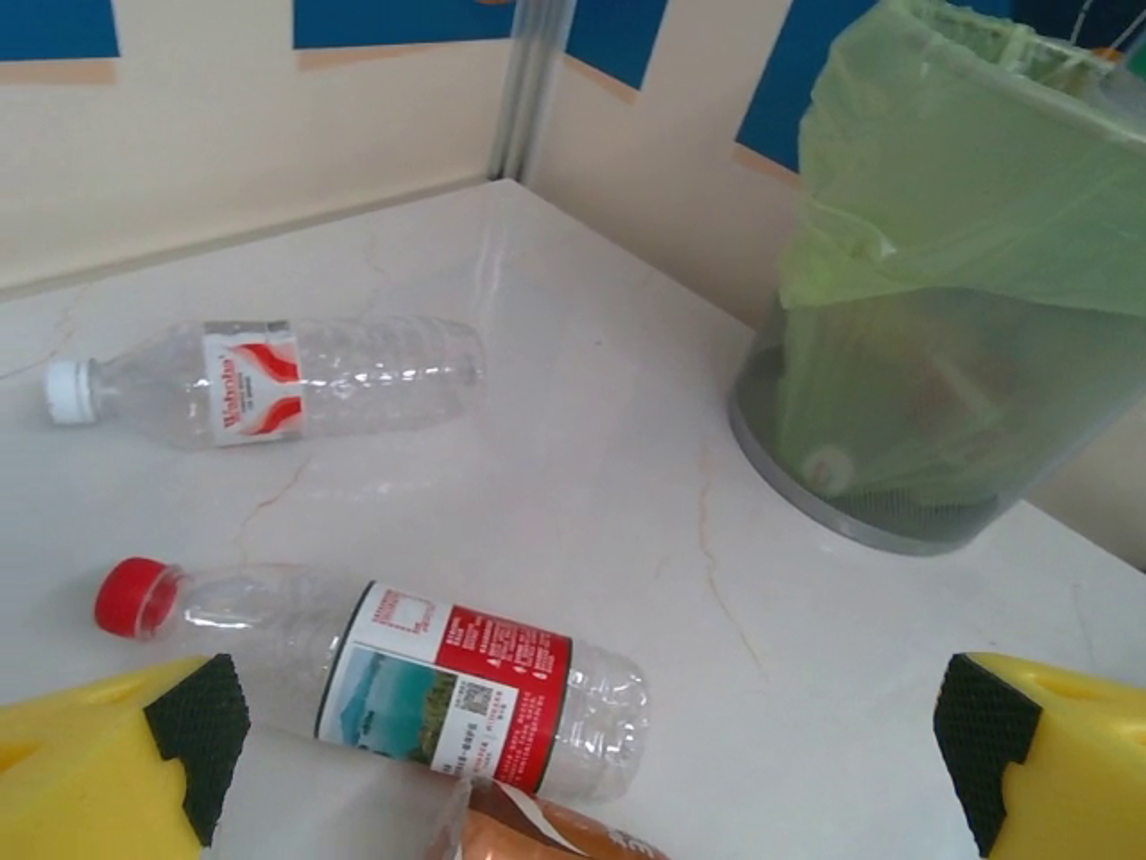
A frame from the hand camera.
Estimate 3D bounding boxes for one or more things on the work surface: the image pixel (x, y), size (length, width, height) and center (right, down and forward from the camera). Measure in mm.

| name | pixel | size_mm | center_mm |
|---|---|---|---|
| clear plastic bottle | [196, 384] | [221, 46, 63] | [-162, -20, 398] |

